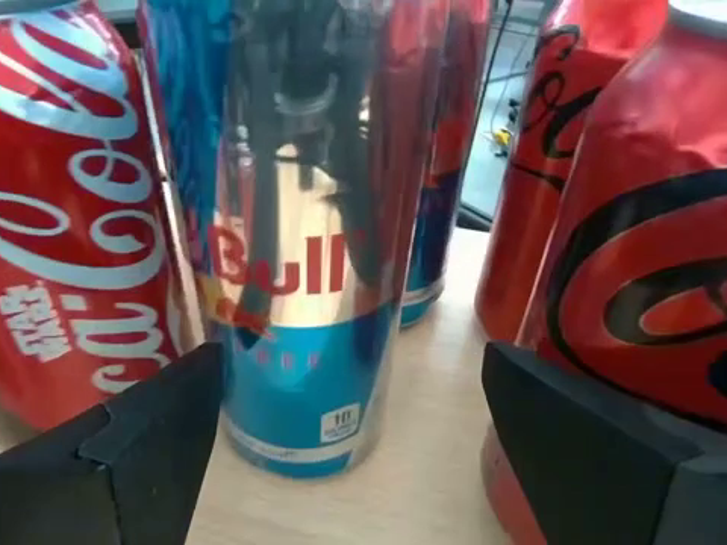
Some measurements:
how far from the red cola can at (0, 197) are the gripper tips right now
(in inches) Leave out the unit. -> 3.1
